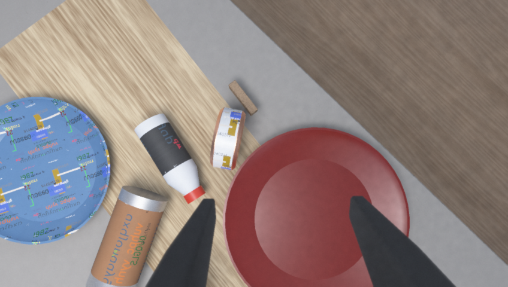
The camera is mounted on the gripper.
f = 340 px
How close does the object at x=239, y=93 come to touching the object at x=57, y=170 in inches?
7.7
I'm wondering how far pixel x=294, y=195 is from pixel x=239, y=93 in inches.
6.8
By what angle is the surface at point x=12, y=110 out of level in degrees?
41
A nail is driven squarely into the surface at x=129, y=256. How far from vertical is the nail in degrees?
30
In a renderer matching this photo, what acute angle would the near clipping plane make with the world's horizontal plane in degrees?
3
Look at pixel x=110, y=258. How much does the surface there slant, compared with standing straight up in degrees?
80
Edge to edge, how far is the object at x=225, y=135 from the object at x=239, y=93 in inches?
0.4
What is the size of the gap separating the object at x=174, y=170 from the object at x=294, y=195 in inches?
1.2
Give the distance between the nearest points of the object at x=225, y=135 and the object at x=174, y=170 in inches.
0.9
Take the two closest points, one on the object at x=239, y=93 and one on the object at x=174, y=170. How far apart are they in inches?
4.0
